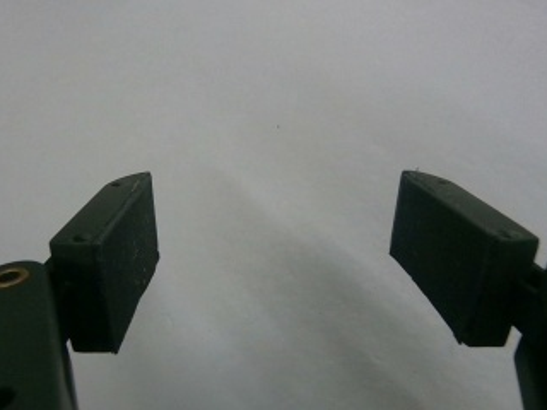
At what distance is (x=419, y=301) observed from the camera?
0.126m

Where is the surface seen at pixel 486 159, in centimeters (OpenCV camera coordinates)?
(8.3, -1.8, 15.1)

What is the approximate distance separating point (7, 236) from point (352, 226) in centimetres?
13.3

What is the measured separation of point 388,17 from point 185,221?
5.63 inches

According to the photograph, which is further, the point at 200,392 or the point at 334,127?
the point at 334,127

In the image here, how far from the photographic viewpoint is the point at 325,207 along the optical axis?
0.465 ft

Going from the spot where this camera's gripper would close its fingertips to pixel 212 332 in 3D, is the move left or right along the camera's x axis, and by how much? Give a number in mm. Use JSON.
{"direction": "left", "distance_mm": 21}

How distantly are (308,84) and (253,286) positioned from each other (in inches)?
3.73

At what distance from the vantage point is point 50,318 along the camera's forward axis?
0.056 metres

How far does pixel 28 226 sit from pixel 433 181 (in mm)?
144

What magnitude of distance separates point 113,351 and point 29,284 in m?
0.021

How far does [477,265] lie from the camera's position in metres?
0.073

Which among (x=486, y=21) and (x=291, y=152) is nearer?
(x=291, y=152)

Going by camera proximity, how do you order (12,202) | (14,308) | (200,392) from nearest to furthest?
(14,308) → (200,392) → (12,202)

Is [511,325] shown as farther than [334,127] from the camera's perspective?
No

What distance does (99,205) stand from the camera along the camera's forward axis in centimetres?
8.0

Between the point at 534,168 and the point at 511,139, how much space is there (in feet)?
0.047

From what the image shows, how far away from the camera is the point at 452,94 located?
0.544 ft

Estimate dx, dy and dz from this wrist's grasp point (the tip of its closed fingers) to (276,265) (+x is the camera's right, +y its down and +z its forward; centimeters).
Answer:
(-0.1, 1.5, 1.9)

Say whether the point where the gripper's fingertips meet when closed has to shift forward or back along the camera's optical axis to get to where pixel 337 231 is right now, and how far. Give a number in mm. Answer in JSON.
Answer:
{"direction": "forward", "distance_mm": 25}

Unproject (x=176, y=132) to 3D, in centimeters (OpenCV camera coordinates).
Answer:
(-4.2, -3.1, 15.8)

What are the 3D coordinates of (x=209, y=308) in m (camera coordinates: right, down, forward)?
(-0.022, 0.035, 0.126)

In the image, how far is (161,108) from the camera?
0.165 metres

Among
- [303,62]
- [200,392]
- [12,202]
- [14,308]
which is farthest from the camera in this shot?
[303,62]

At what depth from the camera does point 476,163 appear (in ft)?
0.492

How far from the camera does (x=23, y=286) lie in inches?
2.48

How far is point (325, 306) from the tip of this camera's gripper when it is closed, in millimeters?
34
